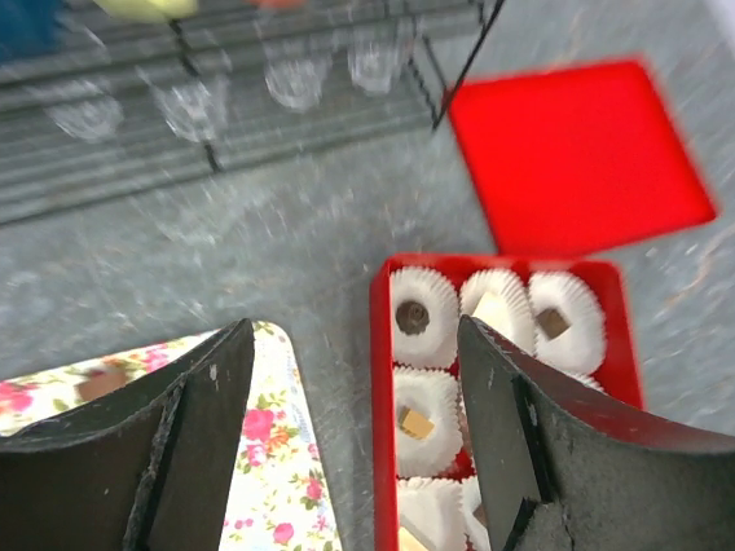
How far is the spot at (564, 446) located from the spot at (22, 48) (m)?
Roughly 0.314 meters in a straight line.
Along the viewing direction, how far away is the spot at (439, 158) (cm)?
Close to 48.5 centimeters.
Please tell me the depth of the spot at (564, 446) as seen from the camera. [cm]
It's about 7.5 centimeters away.
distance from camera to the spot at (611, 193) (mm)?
It's 508 millimeters away.
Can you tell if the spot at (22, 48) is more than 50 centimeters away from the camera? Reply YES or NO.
NO
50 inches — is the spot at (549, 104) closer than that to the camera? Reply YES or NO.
YES
